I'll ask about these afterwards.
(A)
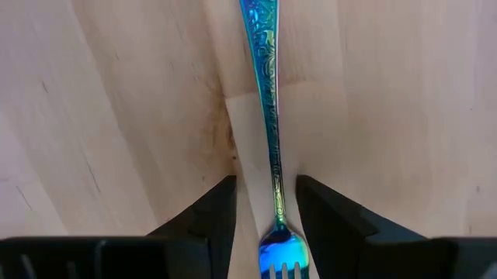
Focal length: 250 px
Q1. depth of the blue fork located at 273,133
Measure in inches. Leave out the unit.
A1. 3.5

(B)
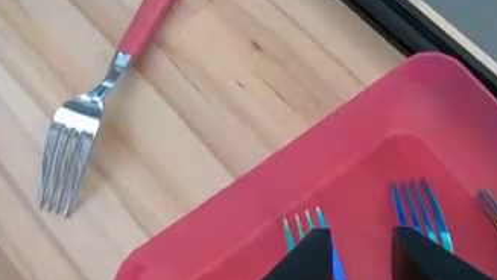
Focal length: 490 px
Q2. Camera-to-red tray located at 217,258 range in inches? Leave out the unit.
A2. 10.4

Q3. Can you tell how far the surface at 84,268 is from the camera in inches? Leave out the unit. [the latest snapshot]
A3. 10.7

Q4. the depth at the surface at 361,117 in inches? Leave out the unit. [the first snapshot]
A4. 3.4

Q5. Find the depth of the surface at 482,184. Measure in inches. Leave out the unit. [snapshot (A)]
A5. 3.7

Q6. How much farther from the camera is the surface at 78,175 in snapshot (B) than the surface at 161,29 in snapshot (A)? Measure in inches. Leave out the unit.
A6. 8.0

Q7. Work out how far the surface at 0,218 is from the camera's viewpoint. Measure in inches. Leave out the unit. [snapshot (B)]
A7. 11.3

